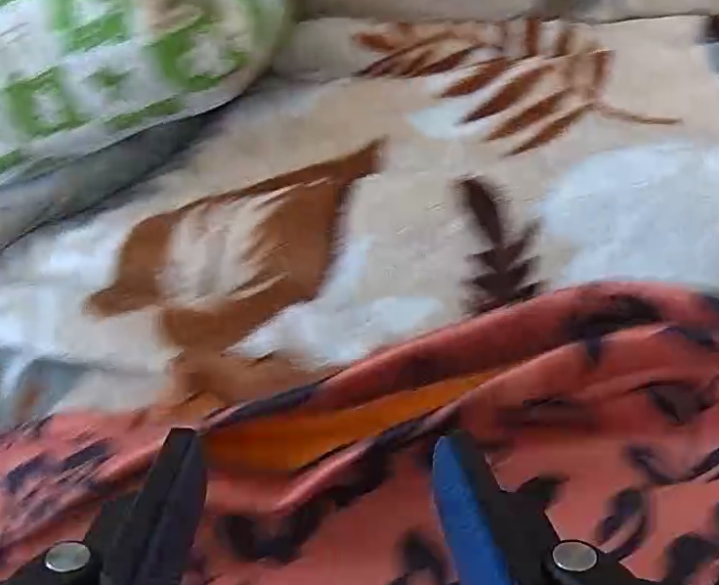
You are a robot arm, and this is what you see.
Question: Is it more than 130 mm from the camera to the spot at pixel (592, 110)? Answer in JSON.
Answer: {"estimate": true}

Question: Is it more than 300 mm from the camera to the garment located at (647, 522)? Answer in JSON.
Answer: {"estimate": false}

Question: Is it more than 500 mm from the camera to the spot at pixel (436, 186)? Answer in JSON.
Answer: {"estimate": false}

